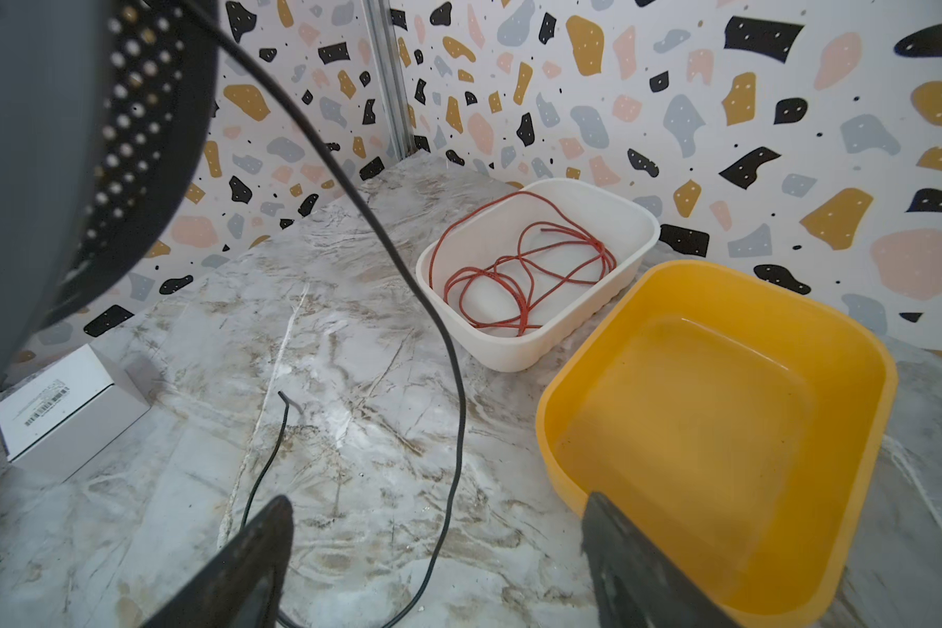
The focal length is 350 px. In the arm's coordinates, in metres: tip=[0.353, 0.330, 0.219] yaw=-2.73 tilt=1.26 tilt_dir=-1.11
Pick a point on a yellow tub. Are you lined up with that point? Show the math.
Yellow tub: pixel (713, 413)
Going straight down, the gripper lands at: (477, 618)
Gap right in the picture ≈ 0.207 m
Gap up in the picture ≈ 0.119 m
Picture right, in the arm's axes = (cos(yaw), sin(yaw)) = (cos(-2.73), sin(-2.73)) = (-0.916, -0.400)
Picture up, in the arm's axes = (-sin(yaw), cos(yaw)) = (0.400, -0.916)
Move = gap right × picture right + gap up × picture up = 0.207 × (-0.916, -0.400) + 0.119 × (0.400, -0.916) = (-0.142, -0.192) m
Target = tip + move = (0.353, 0.330) + (-0.142, -0.192) = (0.211, 0.138) m
Distance to move = √((-0.142)² + (-0.192)²) = 0.239 m
Lined up (within 0.02 m)? 0.239 ≥ 0.02, so no
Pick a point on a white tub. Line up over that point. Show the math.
White tub: pixel (619, 221)
Going straight down, the gripper lands at: (477, 618)
Gap right in the picture ≈ 0.193 m
Gap up in the picture ≈ 0.323 m
Picture right, in the arm's axes = (cos(yaw), sin(yaw)) = (cos(-2.73), sin(-2.73)) = (-0.916, -0.400)
Picture up, in the arm's axes = (-sin(yaw), cos(yaw)) = (0.400, -0.916)
Move = gap right × picture right + gap up × picture up = 0.193 × (-0.916, -0.400) + 0.323 × (0.400, -0.916) = (-0.048, -0.373) m
Target = tip + move = (0.353, 0.330) + (-0.048, -0.373) = (0.305, -0.043) m
Distance to move = √((-0.048)² + (-0.373)²) = 0.376 m
Lined up before moving (within 0.02 m)? 0.376 ≥ 0.02, so no
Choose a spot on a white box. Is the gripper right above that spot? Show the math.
White box: pixel (67, 413)
Going straight down, the gripper lands at: (477, 618)
Gap right in the picture ≈ -0.370 m
Gap up in the picture ≈ 0.143 m
Picture right, in the arm's axes = (cos(yaw), sin(yaw)) = (cos(-2.73), sin(-2.73)) = (-0.916, -0.400)
Picture up, in the arm's axes = (-sin(yaw), cos(yaw)) = (0.400, -0.916)
Move = gap right × picture right + gap up × picture up = -0.370 × (-0.916, -0.400) + 0.143 × (0.400, -0.916) = (0.396, 0.017) m
Target = tip + move = (0.353, 0.330) + (0.396, 0.017) = (0.749, 0.347) m
Distance to move = √(0.396² + 0.017²) = 0.396 m
Lined up (within 0.02 m)? 0.396 ≥ 0.02, so no
